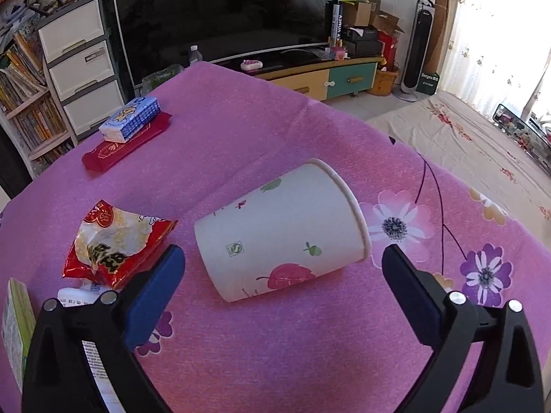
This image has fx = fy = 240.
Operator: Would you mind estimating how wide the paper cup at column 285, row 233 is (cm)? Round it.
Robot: 6 cm
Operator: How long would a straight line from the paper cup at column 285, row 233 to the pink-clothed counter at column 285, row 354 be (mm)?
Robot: ~80 mm
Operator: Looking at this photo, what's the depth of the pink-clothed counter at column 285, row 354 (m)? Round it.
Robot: That's 0.12 m.
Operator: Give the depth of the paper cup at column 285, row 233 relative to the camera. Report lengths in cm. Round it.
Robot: 12 cm from the camera.
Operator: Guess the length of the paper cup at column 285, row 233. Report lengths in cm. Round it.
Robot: That's around 9 cm.
